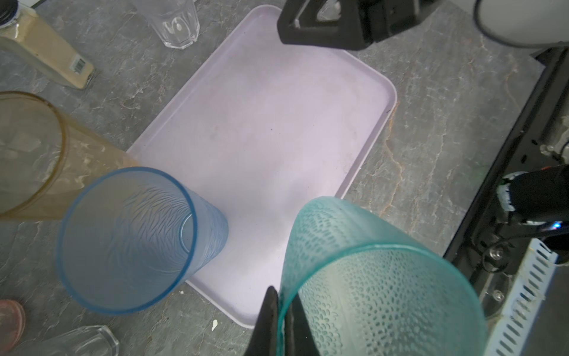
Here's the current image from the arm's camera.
The depth at the surface at (131,33) is 317 mm.
Looking through the camera, the surface at (268,55) is about 318 mm away.
Seen from the camera, the surface at (496,102) lies at a depth of 328 mm.
Looking through the camera, the surface at (265,157) is about 284 mm away.
Measured from the camera, the farther of the surface at (340,89) and the surface at (262,275) is the surface at (340,89).
The distance from the camera to the surface at (68,68) comes out to 265 mm.
The estimated distance from the surface at (265,157) to the surface at (340,89) is 158 mm.
